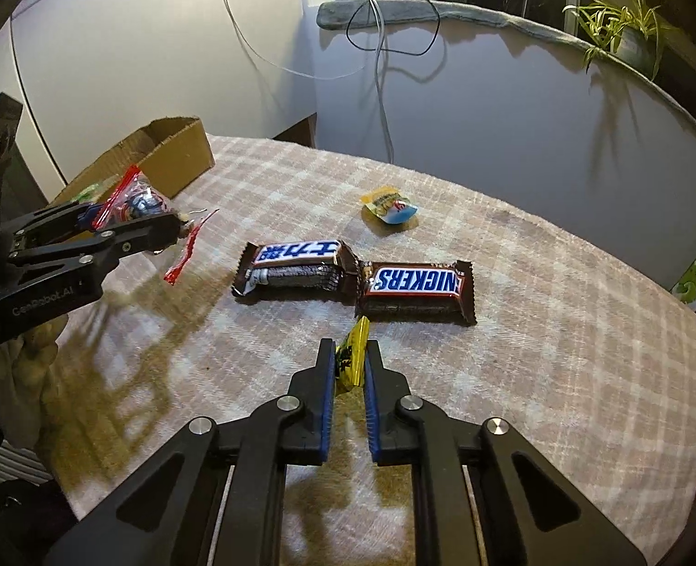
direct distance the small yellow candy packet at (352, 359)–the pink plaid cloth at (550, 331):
137 millimeters
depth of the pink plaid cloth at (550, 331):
148 millimeters
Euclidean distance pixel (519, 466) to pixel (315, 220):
205 millimeters
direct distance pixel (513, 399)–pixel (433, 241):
121 millimeters
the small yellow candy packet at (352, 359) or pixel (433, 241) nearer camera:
the small yellow candy packet at (352, 359)
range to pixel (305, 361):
152 millimeters
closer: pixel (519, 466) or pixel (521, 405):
pixel (519, 466)
